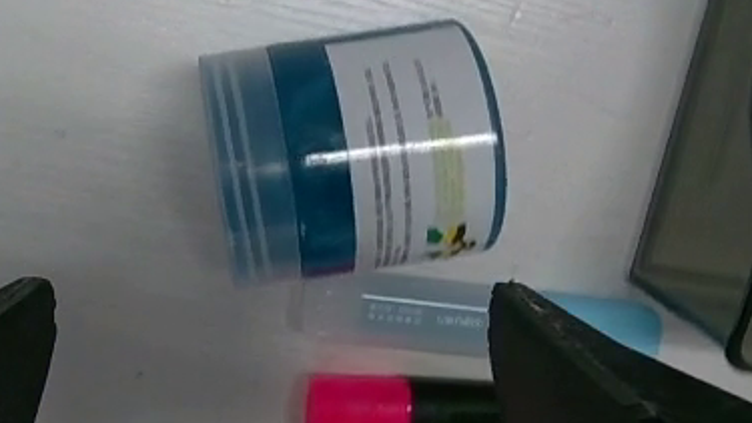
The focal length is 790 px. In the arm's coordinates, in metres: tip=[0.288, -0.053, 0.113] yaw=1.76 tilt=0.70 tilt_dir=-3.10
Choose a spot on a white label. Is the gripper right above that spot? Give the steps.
White label: pixel (412, 91)
Going straight down, the gripper lands at: (253, 243)
Offset right in the picture ≈ 0.037 m
Offset up in the picture ≈ 0.038 m
Picture right, in the arm's axes = (cos(yaw), sin(yaw)) = (cos(1.76), sin(1.76)) = (-0.188, 0.982)
Picture up, in the arm's axes = (-sin(yaw), cos(yaw)) = (-0.982, -0.188)
Move = offset right * picture right + offset up * picture up = 0.037 * (-0.188, 0.982) + 0.038 * (-0.982, -0.188) = (-0.044, 0.029) m
Goal = tip + move = (0.288, -0.053) + (-0.044, 0.029) = (0.244, -0.024) m
Length of the move = sqrt((-0.044)^2 + 0.029^2) = 0.053 m
Lined up (within 0.02 m)? 0.053 >= 0.02, so no
